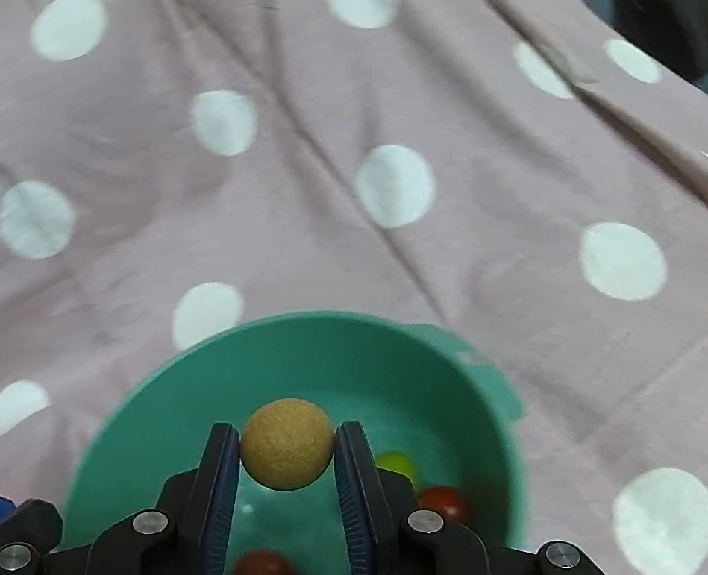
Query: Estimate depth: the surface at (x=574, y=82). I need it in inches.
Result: about 13in
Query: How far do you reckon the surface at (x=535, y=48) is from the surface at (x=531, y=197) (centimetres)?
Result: about 15cm
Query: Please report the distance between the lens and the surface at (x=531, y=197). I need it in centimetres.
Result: about 34cm
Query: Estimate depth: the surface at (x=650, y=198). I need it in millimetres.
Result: about 308mm
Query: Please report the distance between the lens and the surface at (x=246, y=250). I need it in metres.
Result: about 0.40m
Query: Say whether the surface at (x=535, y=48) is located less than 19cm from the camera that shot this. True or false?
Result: false
